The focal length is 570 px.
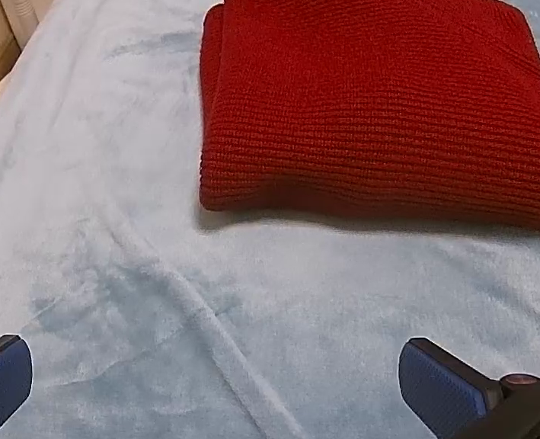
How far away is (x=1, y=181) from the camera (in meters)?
0.433

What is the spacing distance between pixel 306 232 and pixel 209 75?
16.7 cm

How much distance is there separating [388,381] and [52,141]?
13.13 inches

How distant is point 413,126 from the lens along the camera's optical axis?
368mm

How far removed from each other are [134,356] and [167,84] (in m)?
0.261

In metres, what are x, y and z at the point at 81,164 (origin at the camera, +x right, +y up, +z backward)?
(-0.153, 0.045, -0.439)

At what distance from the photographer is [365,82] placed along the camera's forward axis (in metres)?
0.389

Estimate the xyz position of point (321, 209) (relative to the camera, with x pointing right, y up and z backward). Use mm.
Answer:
(36, 7, -393)

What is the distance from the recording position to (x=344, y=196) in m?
0.378

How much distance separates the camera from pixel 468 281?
0.370 meters

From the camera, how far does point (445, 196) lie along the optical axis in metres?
0.369

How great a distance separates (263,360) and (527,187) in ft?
0.698

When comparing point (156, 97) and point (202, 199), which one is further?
point (156, 97)

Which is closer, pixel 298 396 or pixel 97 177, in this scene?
pixel 298 396

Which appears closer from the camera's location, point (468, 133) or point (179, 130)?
point (468, 133)

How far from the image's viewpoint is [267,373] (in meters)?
0.328

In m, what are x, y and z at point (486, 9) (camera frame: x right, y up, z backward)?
(0.196, 0.185, -0.454)

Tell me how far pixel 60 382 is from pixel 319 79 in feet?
0.883

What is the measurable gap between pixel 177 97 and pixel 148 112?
29mm

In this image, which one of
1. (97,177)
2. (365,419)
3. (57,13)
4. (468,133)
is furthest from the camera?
(57,13)

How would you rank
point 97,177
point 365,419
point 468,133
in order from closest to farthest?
1. point 365,419
2. point 468,133
3. point 97,177

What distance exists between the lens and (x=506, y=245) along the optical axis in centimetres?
38.6

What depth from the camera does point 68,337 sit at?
0.341 metres
